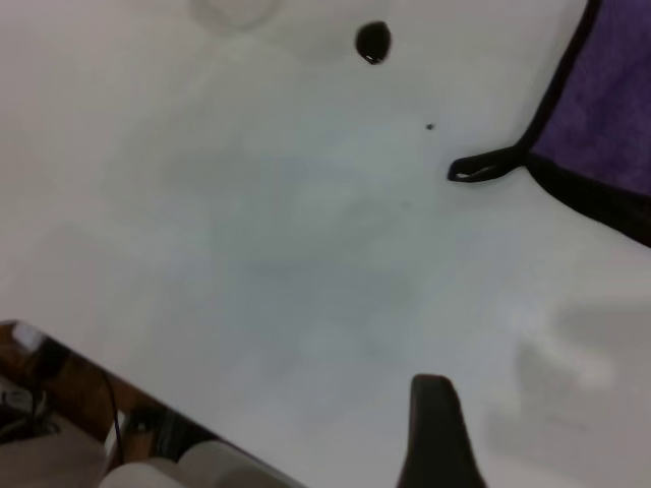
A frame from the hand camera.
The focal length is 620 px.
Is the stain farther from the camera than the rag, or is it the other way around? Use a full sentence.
Of the stain and the rag, the more remote from the camera is the stain.
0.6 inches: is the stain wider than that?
yes
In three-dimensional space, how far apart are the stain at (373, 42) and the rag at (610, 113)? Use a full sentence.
A straight line from the stain to the rag would be 6.5 inches long.
